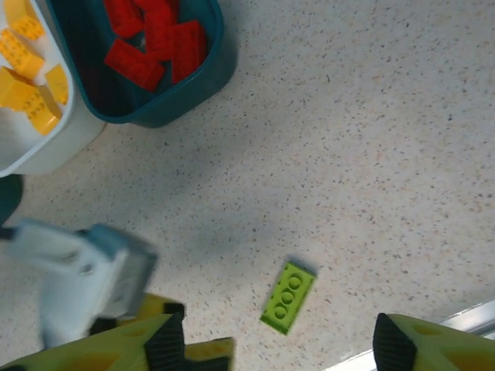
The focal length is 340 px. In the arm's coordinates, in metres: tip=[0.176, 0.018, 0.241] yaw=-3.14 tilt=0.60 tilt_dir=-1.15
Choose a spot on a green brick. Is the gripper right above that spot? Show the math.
Green brick: pixel (294, 284)
Going straight down, the gripper lands at: (344, 261)
Gap right in the picture ≈ -0.048 m
Gap up in the picture ≈ -0.022 m
Picture right, in the arm's axes = (cos(yaw), sin(yaw)) = (cos(-3.14), sin(-3.14)) = (-1.000, -0.002)
Picture up, in the arm's axes = (-sin(yaw), cos(yaw)) = (0.002, -1.000)
Move = gap right * picture right + gap up * picture up = -0.048 * (-1.000, -0.002) + (-0.022) * (0.002, -1.000) = (0.048, 0.022) m
Goal = tip + move = (0.176, 0.018) + (0.048, 0.022) = (0.224, 0.040) m
Distance to move = sqrt(0.048^2 + 0.022^2) = 0.053 m
Lined up (within 0.02 m)? 0.053 >= 0.02, so no
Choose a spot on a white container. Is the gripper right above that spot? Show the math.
White container: pixel (26, 160)
Going straight down, the gripper lands at: (344, 261)
Gap right in the picture ≈ -0.324 m
Gap up in the picture ≈ 0.106 m
Picture right, in the arm's axes = (cos(yaw), sin(yaw)) = (cos(-3.14), sin(-3.14)) = (-1.000, -0.002)
Picture up, in the arm's axes = (-sin(yaw), cos(yaw)) = (0.002, -1.000)
Move = gap right * picture right + gap up * picture up = -0.324 * (-1.000, -0.002) + 0.106 * (0.002, -1.000) = (0.324, -0.105) m
Goal = tip + move = (0.176, 0.018) + (0.324, -0.105) = (0.500, -0.087) m
Distance to move = sqrt(0.324^2 + (-0.105)^2) = 0.341 m
Lined up (within 0.02 m)? 0.341 >= 0.02, so no
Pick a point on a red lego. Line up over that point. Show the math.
Red lego: pixel (132, 63)
Going straight down, the gripper lands at: (344, 261)
Gap right in the picture ≈ -0.225 m
Gap up in the picture ≈ 0.216 m
Picture right, in the arm's axes = (cos(yaw), sin(yaw)) = (cos(-3.14), sin(-3.14)) = (-1.000, -0.002)
Picture up, in the arm's axes = (-sin(yaw), cos(yaw)) = (0.002, -1.000)
Move = gap right * picture right + gap up * picture up = -0.225 * (-1.000, -0.002) + 0.216 * (0.002, -1.000) = (0.225, -0.216) m
Goal = tip + move = (0.176, 0.018) + (0.225, -0.216) = (0.401, -0.198) m
Distance to move = sqrt(0.225^2 + (-0.216)^2) = 0.312 m
Already lined up (within 0.02 m)? 0.312 >= 0.02, so no
